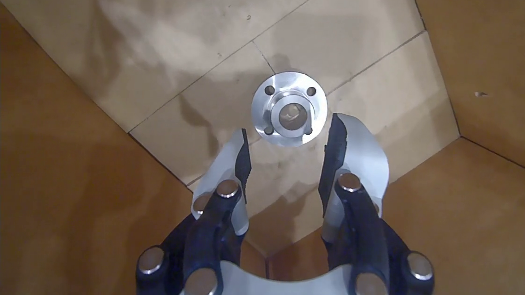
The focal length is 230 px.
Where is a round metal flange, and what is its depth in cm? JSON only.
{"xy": [288, 109], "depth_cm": 17.3}
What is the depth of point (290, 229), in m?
0.227
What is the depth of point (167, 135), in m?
0.167
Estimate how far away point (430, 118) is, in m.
0.202
